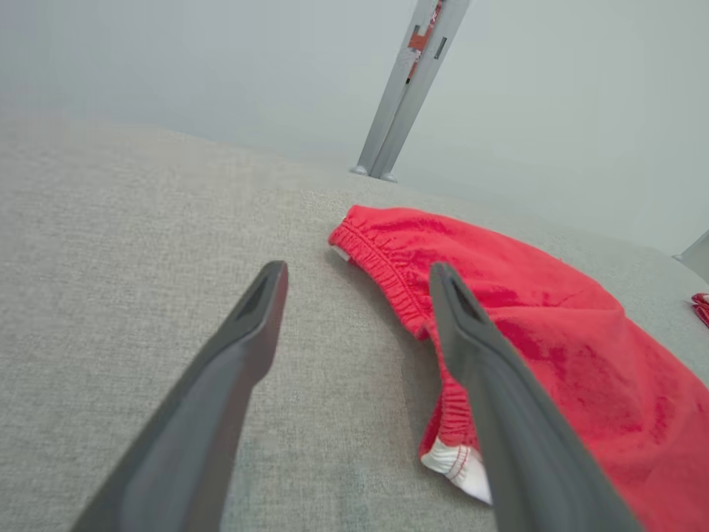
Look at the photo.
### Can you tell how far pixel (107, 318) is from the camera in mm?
Approx. 182 millimeters.

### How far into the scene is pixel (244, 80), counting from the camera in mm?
Approx. 581 millimeters.

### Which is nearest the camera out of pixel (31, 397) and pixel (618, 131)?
Pixel (31, 397).

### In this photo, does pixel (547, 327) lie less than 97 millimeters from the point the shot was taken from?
No.

